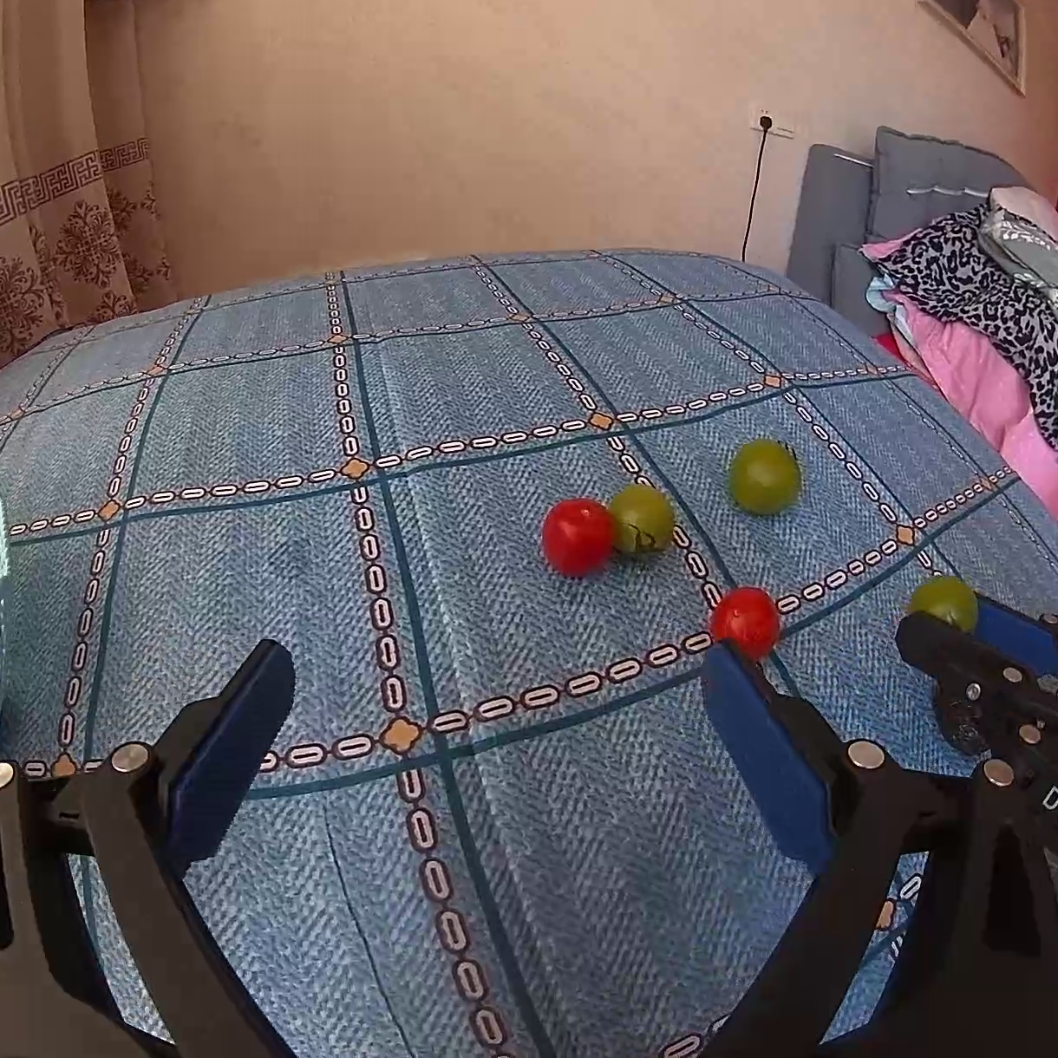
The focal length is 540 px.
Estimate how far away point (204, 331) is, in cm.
34.8
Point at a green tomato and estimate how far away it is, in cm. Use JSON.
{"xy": [641, 512], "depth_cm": 20.0}
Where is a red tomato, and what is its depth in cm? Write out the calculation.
Location: (578, 527)
Edge pixels: (578, 499), (578, 576)
Size in pixels = 576 - 499 = 77 px
True size ≈ 2.9 cm
Distance = focal length · true size / size in pixels = 540 · 2.9 / 77 = 20.3 cm
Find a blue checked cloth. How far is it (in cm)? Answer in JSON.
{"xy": [497, 836], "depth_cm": 13.4}
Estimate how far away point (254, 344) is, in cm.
32.9
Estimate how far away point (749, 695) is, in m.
0.089
